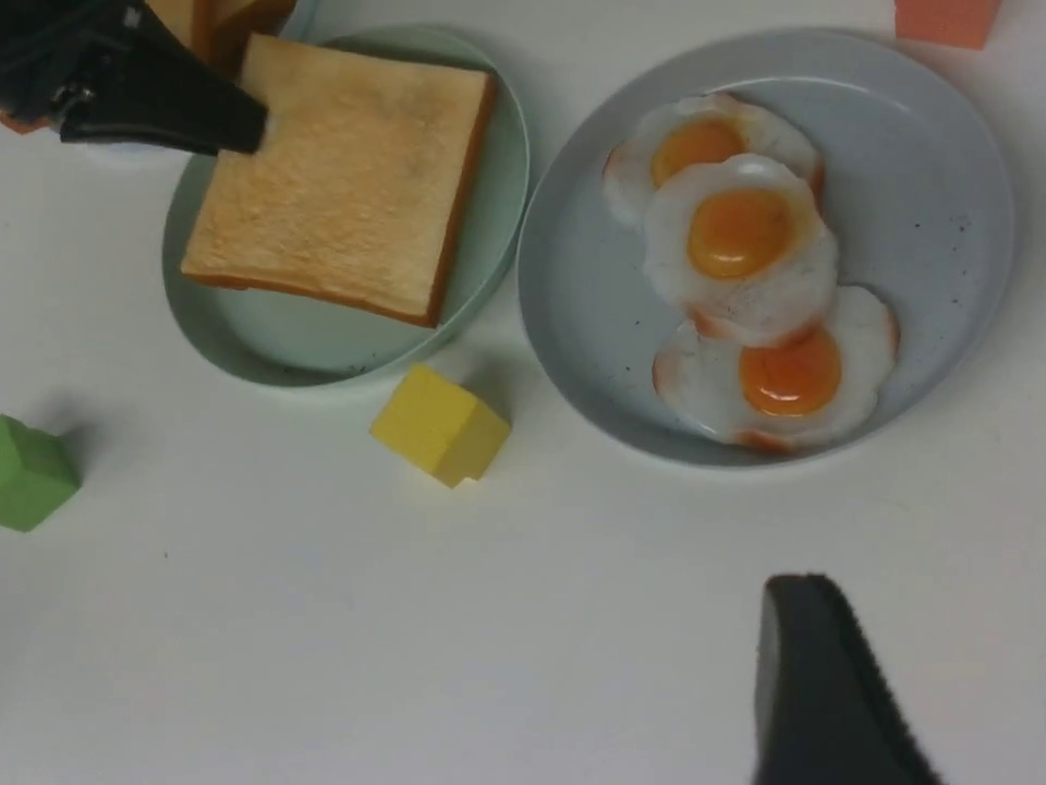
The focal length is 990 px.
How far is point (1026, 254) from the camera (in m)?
0.361
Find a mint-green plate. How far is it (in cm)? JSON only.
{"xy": [282, 339], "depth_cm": 45.9}
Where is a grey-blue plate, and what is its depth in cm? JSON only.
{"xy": [916, 197], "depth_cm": 37.9}
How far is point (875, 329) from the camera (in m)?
0.360
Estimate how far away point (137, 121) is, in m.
0.403
